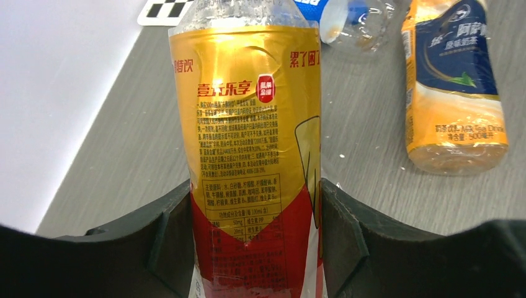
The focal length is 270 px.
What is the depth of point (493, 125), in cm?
19.8
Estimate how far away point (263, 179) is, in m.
0.10
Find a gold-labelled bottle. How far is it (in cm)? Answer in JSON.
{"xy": [255, 123], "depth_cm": 9.3}
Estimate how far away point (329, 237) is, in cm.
11.2
